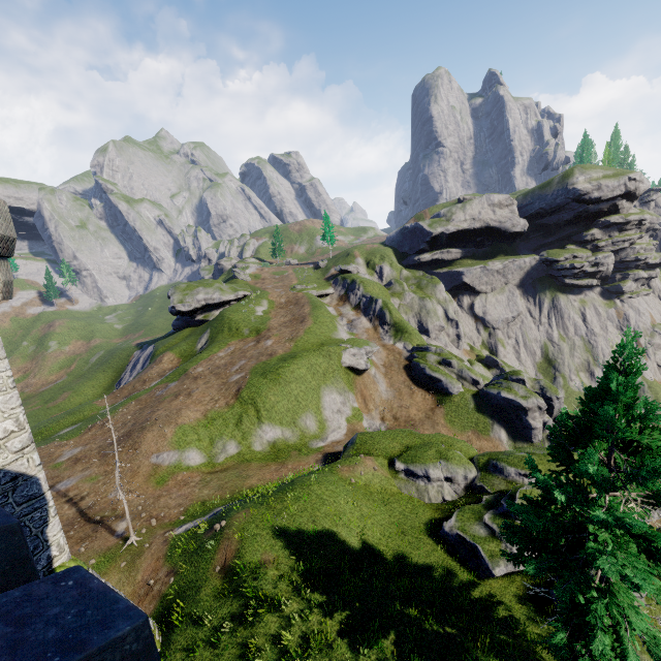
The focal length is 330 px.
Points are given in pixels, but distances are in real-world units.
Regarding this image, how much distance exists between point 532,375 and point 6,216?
70.9 metres

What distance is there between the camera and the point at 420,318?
57.5 meters

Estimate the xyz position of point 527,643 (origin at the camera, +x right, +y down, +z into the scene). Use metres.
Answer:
(7.52, 11.98, 12.63)

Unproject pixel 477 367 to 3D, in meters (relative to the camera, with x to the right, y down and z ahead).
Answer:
(24.02, 5.98, 53.94)

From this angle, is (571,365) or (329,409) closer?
(329,409)

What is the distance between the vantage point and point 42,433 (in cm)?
3609

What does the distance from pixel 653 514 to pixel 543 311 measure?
176ft

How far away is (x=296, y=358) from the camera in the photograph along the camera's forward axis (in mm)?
34594

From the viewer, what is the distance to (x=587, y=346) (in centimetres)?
6191

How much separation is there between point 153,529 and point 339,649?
1366 centimetres

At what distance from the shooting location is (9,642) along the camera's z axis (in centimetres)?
269

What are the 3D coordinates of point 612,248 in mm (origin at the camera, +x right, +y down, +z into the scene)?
(54166, -15745, 63375)

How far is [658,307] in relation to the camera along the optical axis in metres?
67.2

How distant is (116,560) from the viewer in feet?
59.4

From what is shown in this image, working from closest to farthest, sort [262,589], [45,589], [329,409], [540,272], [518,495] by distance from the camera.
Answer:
1. [45,589]
2. [262,589]
3. [518,495]
4. [329,409]
5. [540,272]

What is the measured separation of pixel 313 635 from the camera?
12.8 metres

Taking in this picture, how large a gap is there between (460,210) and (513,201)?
1267cm

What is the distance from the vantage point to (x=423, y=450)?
2322cm

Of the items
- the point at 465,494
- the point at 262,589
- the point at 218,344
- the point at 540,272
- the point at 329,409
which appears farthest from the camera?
the point at 540,272

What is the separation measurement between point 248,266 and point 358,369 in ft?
150

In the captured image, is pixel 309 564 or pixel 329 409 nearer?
pixel 309 564

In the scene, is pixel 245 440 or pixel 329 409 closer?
pixel 245 440

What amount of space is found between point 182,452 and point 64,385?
5139 cm
